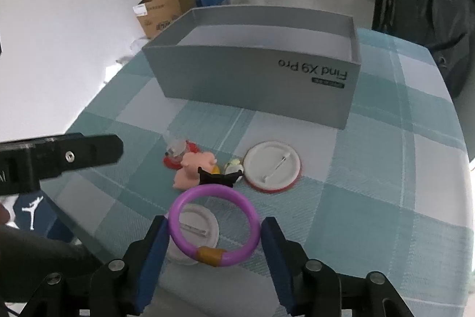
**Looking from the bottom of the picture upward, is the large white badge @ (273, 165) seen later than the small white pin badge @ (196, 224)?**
Yes.

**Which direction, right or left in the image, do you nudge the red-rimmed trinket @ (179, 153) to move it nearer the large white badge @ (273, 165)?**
Right.

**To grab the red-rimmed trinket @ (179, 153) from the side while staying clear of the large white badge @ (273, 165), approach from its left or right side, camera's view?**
Left.

